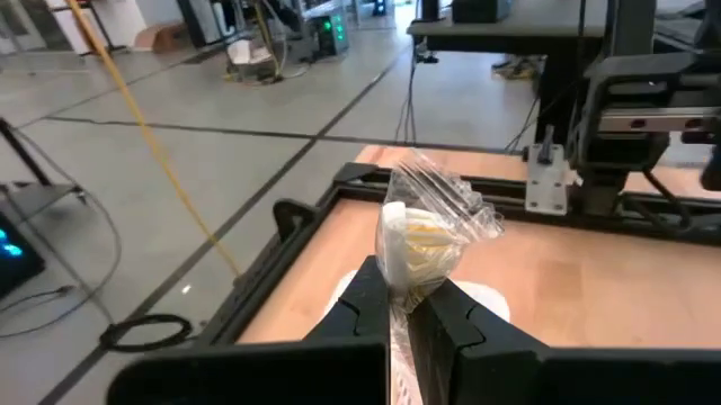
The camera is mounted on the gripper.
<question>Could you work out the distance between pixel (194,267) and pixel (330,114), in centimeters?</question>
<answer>The distance is about 172.4 centimeters.</answer>
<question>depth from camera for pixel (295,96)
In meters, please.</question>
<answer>Its depth is about 3.452 meters.</answer>
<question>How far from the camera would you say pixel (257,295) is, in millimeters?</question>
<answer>The depth is 431 millimeters.</answer>
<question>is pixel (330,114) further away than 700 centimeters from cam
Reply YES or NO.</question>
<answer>NO</answer>
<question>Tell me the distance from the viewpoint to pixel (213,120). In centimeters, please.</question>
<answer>About 322.1 centimeters.</answer>
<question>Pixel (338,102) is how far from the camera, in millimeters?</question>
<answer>That's 3161 millimeters.</answer>
